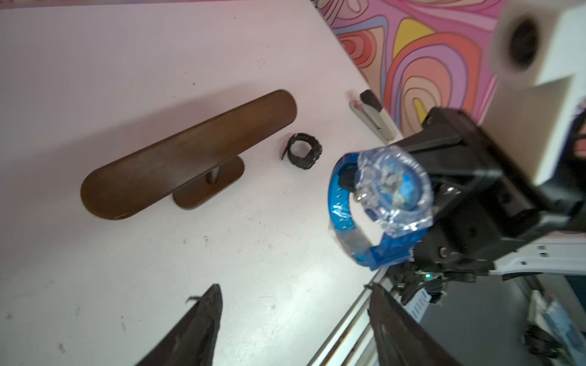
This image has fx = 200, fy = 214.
What depth does the camera see the spot at pixel (136, 314) at (millimetres)?

269 millimetres.

What depth would a depth sensor at the camera report for the dark brown wooden stand @ (187, 155) (millimetres)?

209 millimetres.

What's the distance from my viewpoint to the spot at pixel (482, 30) (millimetres)?

462 millimetres.

How much greater is the camera distance to the spot at pixel (438, 57) than to the spot at pixel (144, 325) (millimetres)?

273 millimetres.

Where along the depth axis is the spot at pixel (453, 285), counting from the camera (millimetres)?

506 millimetres.

Which one's nearer, the spot at pixel (475, 316) or the spot at pixel (54, 185)?

The spot at pixel (54, 185).

Taking depth into account, what's the distance between the spot at pixel (136, 314) and the dark brown wooden stand @ (187, 155) (millimetres)?

222 millimetres.

